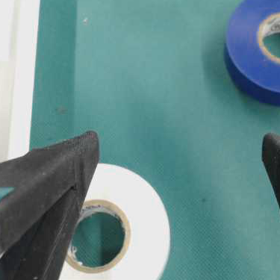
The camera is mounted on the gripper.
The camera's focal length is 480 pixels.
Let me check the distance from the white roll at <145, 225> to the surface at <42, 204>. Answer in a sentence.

It's about 12.8 cm.

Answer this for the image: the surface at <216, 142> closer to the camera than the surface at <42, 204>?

no

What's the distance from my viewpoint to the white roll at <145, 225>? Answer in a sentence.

It's 24.3 cm away.

